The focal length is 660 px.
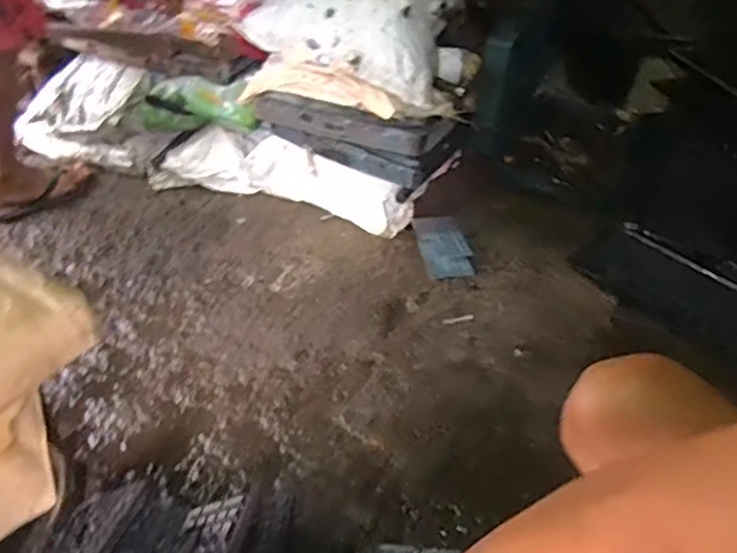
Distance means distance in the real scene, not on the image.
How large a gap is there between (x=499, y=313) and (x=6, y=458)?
2.701 feet

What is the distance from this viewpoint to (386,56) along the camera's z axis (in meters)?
1.354

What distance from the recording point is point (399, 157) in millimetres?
1335

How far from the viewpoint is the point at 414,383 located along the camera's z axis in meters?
1.093

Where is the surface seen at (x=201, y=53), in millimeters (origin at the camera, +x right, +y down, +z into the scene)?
(-380, -507, 1492)

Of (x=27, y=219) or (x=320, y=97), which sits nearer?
(x=320, y=97)

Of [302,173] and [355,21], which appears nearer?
[355,21]

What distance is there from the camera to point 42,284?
0.794m

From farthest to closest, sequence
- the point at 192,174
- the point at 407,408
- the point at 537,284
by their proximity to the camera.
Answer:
the point at 192,174 → the point at 537,284 → the point at 407,408

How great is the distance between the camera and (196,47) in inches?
58.28

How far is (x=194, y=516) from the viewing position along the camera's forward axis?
85.4cm

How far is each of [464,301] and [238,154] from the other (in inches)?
25.81

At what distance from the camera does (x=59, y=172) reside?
1.659 metres

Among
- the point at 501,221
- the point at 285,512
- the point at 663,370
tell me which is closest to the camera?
the point at 663,370

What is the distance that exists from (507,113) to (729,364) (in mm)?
855

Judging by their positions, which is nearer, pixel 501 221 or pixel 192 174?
pixel 501 221

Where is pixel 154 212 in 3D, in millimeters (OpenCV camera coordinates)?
(-517, -154, 1581)

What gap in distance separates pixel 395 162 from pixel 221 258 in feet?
1.435

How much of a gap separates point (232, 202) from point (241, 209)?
0.061 m

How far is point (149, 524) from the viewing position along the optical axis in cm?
82.4

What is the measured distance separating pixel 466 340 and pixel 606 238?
43.9 centimetres

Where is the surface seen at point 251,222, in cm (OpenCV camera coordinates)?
(-27.6, -12.6, 154.8)

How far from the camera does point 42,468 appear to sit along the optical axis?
846 mm
